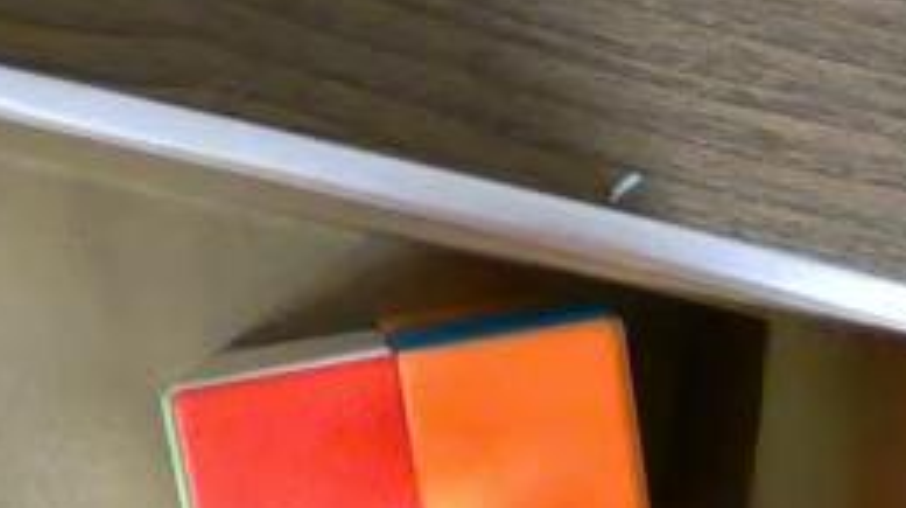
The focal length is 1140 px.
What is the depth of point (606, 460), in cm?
12.3
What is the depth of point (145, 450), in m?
0.172
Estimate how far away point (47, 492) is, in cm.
17.1
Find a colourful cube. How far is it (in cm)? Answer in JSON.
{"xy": [299, 492], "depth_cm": 12.2}
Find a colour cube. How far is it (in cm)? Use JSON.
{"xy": [407, 460], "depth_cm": 12.3}
